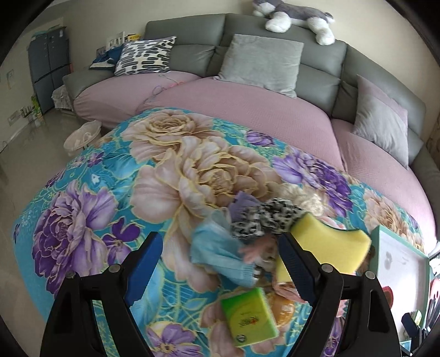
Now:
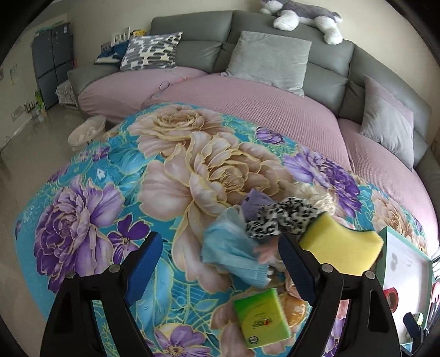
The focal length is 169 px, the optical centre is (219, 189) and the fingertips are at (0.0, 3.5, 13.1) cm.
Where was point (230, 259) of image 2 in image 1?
[217, 260]
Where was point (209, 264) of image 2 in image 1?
[198, 265]
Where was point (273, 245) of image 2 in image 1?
[258, 246]
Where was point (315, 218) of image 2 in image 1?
[299, 219]
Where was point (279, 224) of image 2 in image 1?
[262, 225]
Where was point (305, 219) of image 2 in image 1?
[287, 219]
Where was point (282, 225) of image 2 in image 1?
[264, 226]
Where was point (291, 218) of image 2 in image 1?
[273, 219]
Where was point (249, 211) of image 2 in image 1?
[236, 212]
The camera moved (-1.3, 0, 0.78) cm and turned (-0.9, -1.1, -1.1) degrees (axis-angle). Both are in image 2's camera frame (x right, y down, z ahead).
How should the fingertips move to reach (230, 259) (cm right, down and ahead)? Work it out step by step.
Same point in image 1: (217, 260)
Lens distortion: too large to triangulate
Depth by eye: about 17.5 cm
Right of the camera: about 1.3 cm
Down from the camera: about 7.8 cm
Offset = (right, down, depth) - fingertips = (1.3, 7.8, 17.5) - (0.0, 3.5, 13.1) = (1.3, 4.3, 4.4) cm
Would closing now pinch that exact spot? no
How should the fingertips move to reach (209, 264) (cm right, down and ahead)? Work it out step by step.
Same point in image 1: (198, 265)
Lens distortion: small
Without the rotation = (198, 265) rotated by (0.9, 1.1, 1.1) degrees = (200, 261)
Parallax in x = 200 - 209 = -9 px, too small to triangulate
Depth by eye: about 19.5 cm
Right of the camera: about -1.3 cm
Down from the camera: about 9.4 cm
Offset = (right, down, depth) - fingertips = (-1.3, 9.4, 19.5) - (0.0, 3.5, 13.1) = (-1.3, 5.9, 6.4) cm
Would closing now pinch that exact spot? no
